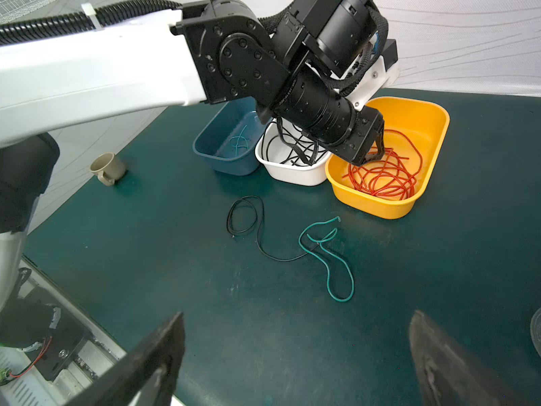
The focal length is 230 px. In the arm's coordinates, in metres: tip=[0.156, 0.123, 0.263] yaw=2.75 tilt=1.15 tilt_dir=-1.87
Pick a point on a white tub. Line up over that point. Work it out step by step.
White tub: at (291, 179)
Going straight down, the gripper lands at: (336, 368)
Gap right in the picture ~ -0.054 m
Gap up in the picture ~ 0.287 m
Picture right, in the arm's axes = (cos(yaw), sin(yaw)) = (cos(2.75), sin(2.75)) = (-0.924, 0.382)
Picture up, in the arm's axes = (-sin(yaw), cos(yaw)) = (-0.382, -0.924)
Move = gap right * picture right + gap up * picture up = -0.054 * (-0.924, 0.382) + 0.287 * (-0.382, -0.924) = (-0.060, -0.286) m
Goal = tip + move = (0.156, 0.123) + (-0.060, -0.286) = (0.096, -0.163) m
Length of the move = sqrt((-0.060)**2 + (-0.286)**2) = 0.292 m
Lined up before the move (within 0.02 m)? 0.292 >= 0.02, so no
